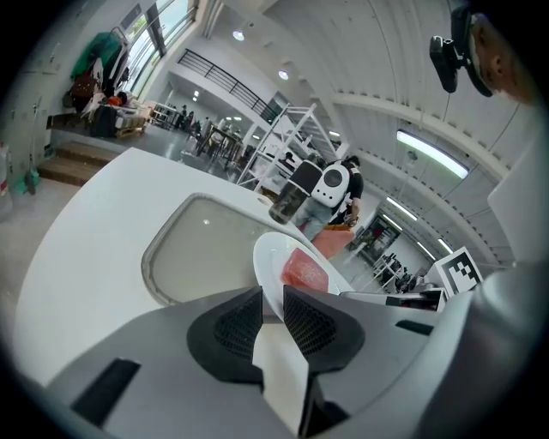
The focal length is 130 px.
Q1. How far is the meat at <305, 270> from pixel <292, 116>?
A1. About 2.34 m

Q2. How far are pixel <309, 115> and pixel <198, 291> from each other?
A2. About 1.99 m

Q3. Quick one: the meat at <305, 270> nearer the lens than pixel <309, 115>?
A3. Yep

